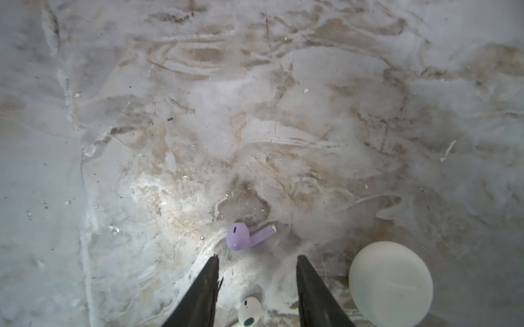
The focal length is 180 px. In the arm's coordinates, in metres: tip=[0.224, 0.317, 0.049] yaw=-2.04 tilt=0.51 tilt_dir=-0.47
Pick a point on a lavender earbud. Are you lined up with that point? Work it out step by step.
Lavender earbud: at (244, 237)
Going straight down, the gripper lands at: (256, 241)
Error right in the image ~ -0.008 m
Error up in the image ~ 0.005 m
Image right, in the arm's axes = (cos(yaw), sin(yaw)) = (cos(-2.04), sin(-2.04)) = (-0.452, -0.892)
Image up, in the arm's axes = (-sin(yaw), cos(yaw)) = (0.892, -0.452)
Move = error right * image right + error up * image up = -0.008 * (-0.452, -0.892) + 0.005 * (0.892, -0.452) = (0.008, 0.005) m
Target = tip + move = (0.224, 0.317) + (0.008, 0.005) = (0.232, 0.322) m
Length of the move = sqrt(0.008**2 + 0.005**2) = 0.009 m
Lined up (within 0.02 m)? 0.009 < 0.02, so yes
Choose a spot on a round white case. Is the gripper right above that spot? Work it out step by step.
Round white case: at (390, 282)
Going straight down, the gripper lands at: (256, 241)
Error right in the image ~ 0.081 m
Error up in the image ~ -0.017 m
Image right, in the arm's axes = (cos(yaw), sin(yaw)) = (cos(-2.04), sin(-2.04)) = (-0.452, -0.892)
Image up, in the arm's axes = (-sin(yaw), cos(yaw)) = (0.892, -0.452)
Move = error right * image right + error up * image up = 0.081 * (-0.452, -0.892) + (-0.017) * (0.892, -0.452) = (-0.052, -0.065) m
Target = tip + move = (0.224, 0.317) + (-0.052, -0.065) = (0.172, 0.252) m
Length of the move = sqrt((-0.052)**2 + (-0.065)**2) = 0.083 m
Lined up (within 0.02 m)? 0.083 >= 0.02, so no
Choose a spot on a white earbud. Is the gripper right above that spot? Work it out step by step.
White earbud: at (249, 309)
Going straight down, the gripper lands at: (256, 241)
Error right in the image ~ -0.005 m
Error up in the image ~ -0.037 m
Image right, in the arm's axes = (cos(yaw), sin(yaw)) = (cos(-2.04), sin(-2.04)) = (-0.452, -0.892)
Image up, in the arm's axes = (-sin(yaw), cos(yaw)) = (0.892, -0.452)
Move = error right * image right + error up * image up = -0.005 * (-0.452, -0.892) + (-0.037) * (0.892, -0.452) = (-0.031, 0.021) m
Target = tip + move = (0.224, 0.317) + (-0.031, 0.021) = (0.193, 0.338) m
Length of the move = sqrt((-0.031)**2 + 0.021**2) = 0.037 m
Lined up (within 0.02 m)? 0.037 >= 0.02, so no
